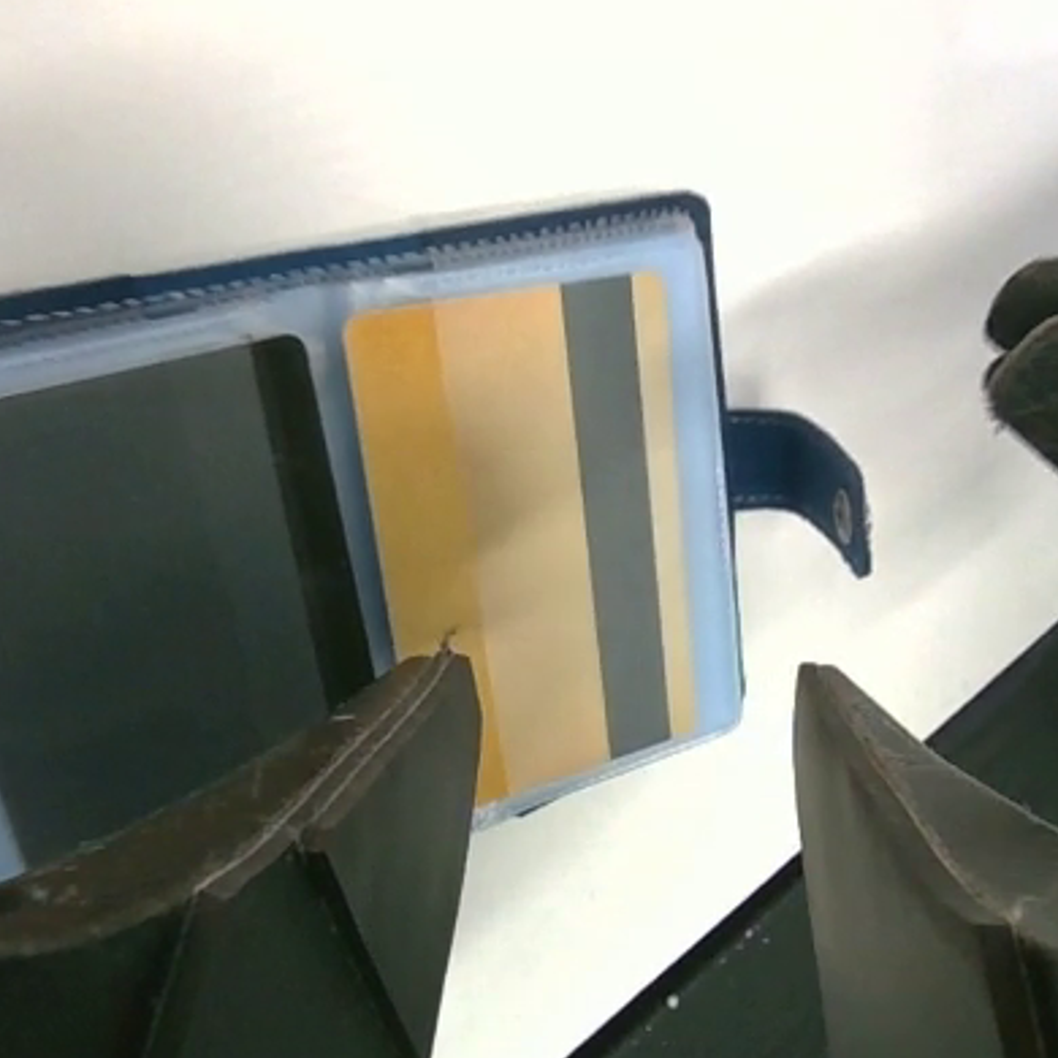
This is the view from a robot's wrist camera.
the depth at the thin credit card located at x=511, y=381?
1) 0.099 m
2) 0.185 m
2
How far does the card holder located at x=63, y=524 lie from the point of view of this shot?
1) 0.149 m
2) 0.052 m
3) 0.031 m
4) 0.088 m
1
